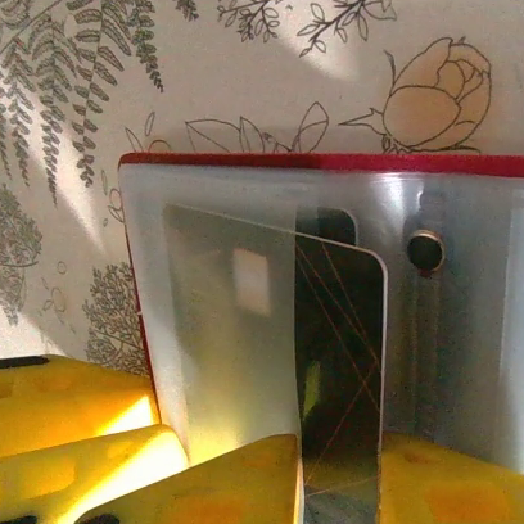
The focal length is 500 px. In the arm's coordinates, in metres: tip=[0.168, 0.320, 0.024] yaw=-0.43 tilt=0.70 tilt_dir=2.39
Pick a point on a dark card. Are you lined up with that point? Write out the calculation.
Dark card: pixel (340, 344)
Spot straight below the gripper: (335, 459)
Offset right in the image ≈ 0.004 m
Offset up in the image ≈ 0.025 m
Image right, in the arm's axes = (cos(yaw), sin(yaw)) = (cos(-0.43), sin(-0.43)) = (0.909, -0.417)
Image up, in the arm's axes = (-sin(yaw), cos(yaw)) = (0.417, 0.909)
Move = offset right * image right + offset up * image up = 0.004 * (0.909, -0.417) + 0.025 * (0.417, 0.909) = (0.014, 0.021) m
Target = tip + move = (0.168, 0.320) + (0.014, 0.021) = (0.182, 0.341) m
Distance to move = sqrt(0.014^2 + 0.021^2) = 0.025 m
Lined up (within 0.02 m)? 0.025 >= 0.02, so no
